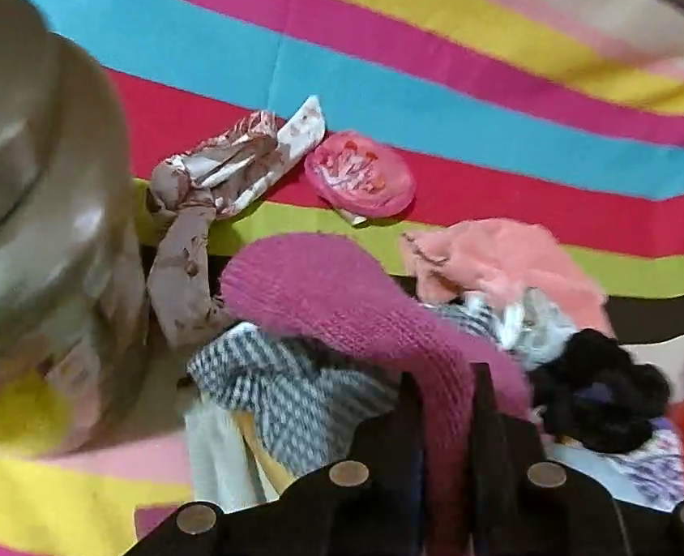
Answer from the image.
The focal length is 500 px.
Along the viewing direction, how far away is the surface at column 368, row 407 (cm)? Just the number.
12.9

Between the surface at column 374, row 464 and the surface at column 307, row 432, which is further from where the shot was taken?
surface at column 307, row 432

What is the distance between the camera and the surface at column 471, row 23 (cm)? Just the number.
37.0

